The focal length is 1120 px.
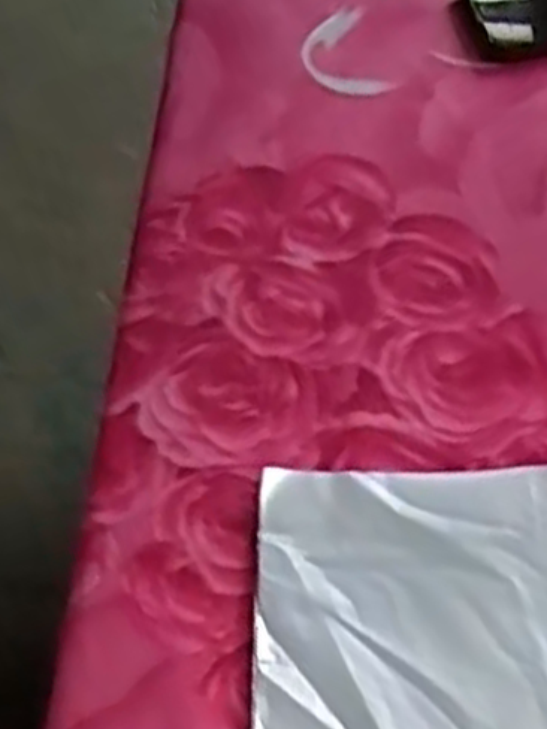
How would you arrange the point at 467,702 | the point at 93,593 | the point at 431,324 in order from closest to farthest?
the point at 467,702 < the point at 93,593 < the point at 431,324

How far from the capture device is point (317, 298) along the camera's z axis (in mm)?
498

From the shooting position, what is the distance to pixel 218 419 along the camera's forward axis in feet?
1.528

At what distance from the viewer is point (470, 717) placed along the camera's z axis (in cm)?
37.4

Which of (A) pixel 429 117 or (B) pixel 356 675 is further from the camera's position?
(A) pixel 429 117

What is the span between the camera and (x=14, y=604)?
1140 millimetres

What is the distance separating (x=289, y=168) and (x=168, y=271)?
0.085 metres

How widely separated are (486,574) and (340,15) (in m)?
0.353

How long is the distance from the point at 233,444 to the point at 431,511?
8.6 cm

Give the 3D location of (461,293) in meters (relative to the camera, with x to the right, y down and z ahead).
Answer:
(0.083, -0.031, 0.492)

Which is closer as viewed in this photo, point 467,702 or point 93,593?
point 467,702

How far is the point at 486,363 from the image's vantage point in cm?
46.3

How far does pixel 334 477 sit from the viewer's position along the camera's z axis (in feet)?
1.424

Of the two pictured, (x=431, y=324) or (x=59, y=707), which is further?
(x=431, y=324)

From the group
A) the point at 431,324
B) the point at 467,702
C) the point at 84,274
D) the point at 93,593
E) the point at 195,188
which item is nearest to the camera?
the point at 467,702

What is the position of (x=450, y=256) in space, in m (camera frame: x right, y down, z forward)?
(0.081, -0.049, 0.506)

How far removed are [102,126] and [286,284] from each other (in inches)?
50.97

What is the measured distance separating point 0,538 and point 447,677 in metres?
0.838

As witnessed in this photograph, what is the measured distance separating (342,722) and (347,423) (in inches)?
4.83

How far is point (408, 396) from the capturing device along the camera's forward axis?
461mm

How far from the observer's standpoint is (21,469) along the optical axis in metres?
1.183

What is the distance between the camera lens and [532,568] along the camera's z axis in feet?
1.320

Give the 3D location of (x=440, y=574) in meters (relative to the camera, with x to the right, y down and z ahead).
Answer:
(0.061, 0.076, 0.408)
